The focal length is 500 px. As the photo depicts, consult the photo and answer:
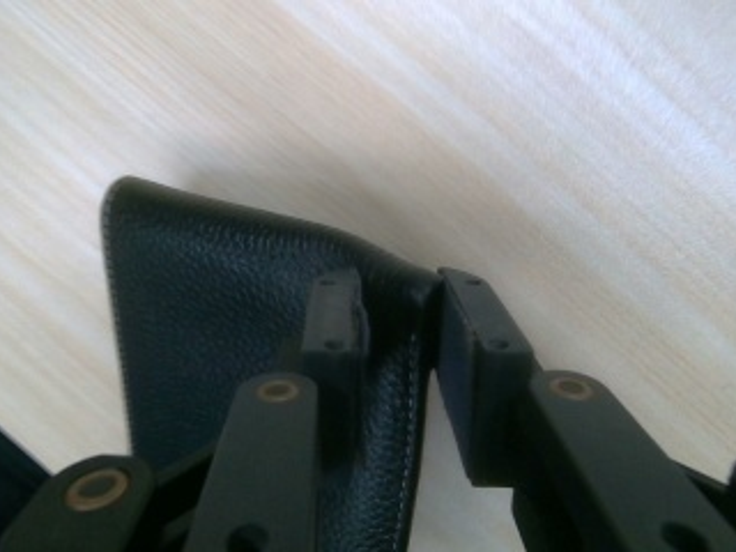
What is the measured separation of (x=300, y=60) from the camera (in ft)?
0.460

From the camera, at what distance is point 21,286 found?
0.175m

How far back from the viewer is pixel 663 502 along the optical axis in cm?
5.2

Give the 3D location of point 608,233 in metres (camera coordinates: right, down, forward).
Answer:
(0.065, -0.011, 0.137)

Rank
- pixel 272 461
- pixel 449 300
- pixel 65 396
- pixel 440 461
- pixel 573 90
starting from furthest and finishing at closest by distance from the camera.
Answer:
1. pixel 65 396
2. pixel 440 461
3. pixel 573 90
4. pixel 449 300
5. pixel 272 461

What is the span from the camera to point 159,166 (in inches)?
6.12

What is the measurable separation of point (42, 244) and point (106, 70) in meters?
0.065

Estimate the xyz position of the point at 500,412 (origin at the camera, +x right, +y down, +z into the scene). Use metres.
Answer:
(0.020, 0.021, 0.076)

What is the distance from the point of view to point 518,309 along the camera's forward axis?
0.477ft

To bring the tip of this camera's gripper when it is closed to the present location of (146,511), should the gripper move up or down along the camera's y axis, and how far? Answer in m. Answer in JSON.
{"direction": "down", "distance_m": 0.020}

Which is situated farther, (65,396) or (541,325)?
(65,396)

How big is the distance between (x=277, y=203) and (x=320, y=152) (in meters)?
0.021

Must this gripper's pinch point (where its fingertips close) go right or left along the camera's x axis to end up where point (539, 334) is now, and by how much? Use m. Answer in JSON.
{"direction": "right", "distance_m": 0.044}

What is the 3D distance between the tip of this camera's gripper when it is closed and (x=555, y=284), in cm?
5.6

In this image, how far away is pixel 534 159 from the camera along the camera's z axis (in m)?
0.136

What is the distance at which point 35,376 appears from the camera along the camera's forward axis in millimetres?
183

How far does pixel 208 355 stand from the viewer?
0.122 metres

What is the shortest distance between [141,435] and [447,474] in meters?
0.096

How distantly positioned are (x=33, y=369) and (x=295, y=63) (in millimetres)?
147

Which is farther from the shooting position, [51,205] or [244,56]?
[51,205]

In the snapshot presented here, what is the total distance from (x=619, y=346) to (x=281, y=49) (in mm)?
127

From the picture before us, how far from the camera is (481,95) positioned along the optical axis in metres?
0.134

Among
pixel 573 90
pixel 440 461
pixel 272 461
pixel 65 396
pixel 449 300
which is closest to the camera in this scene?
pixel 272 461

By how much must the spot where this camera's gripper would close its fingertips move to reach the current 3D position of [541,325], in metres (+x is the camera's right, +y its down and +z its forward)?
(0.045, 0.008, 0.033)

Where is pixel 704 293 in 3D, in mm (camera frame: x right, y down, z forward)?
(90, 5, 136)

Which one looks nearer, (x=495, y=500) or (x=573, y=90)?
(x=573, y=90)

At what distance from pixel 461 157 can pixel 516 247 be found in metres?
0.029
